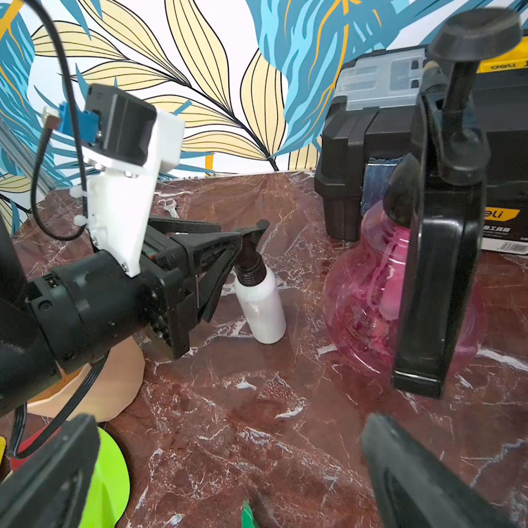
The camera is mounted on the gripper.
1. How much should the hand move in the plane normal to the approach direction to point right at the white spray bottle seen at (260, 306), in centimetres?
The gripper should go 3.2 centimetres to the right and 10.2 centimetres down.
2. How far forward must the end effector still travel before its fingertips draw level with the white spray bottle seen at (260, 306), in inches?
8.3 inches in the pointing direction.
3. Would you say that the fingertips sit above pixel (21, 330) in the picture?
No.
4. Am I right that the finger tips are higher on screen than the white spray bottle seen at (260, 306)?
No.
